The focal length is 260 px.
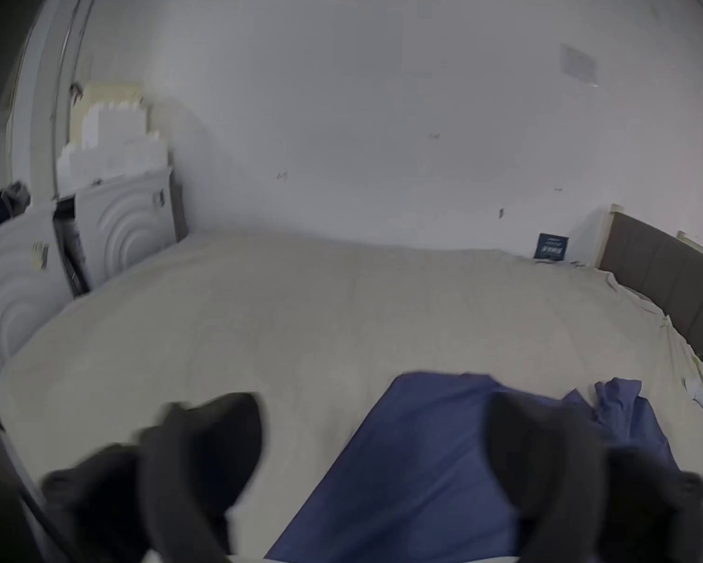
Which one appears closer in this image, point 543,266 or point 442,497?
point 442,497

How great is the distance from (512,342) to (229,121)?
1395 millimetres

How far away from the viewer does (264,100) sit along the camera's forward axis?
3.130ft

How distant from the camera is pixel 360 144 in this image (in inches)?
38.81

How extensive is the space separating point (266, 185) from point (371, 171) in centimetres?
48.8

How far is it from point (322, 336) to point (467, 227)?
32.99 inches

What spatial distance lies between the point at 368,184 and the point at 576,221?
1.014 metres

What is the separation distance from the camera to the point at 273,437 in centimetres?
33.4

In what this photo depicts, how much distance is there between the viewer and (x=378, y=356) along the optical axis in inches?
19.38

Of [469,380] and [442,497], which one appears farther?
[469,380]

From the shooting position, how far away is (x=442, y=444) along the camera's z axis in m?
0.299

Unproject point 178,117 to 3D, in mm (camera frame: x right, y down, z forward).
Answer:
(-940, -852, 1034)

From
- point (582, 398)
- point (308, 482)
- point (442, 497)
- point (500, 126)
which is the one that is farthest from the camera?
point (500, 126)

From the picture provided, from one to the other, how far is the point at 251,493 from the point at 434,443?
252mm

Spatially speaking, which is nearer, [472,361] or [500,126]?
[472,361]

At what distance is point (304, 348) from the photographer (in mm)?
507

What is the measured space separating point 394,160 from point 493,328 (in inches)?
30.02

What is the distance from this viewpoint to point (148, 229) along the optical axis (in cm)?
97.7

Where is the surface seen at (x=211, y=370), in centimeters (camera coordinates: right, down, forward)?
(-26.4, 16.7, 43.8)

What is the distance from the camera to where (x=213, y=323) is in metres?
0.558

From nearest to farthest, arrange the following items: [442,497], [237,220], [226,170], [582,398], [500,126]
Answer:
[442,497], [582,398], [500,126], [226,170], [237,220]

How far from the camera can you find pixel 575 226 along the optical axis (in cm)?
93.5

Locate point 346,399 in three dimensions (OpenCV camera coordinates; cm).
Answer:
(-1.1, 19.2, 40.1)
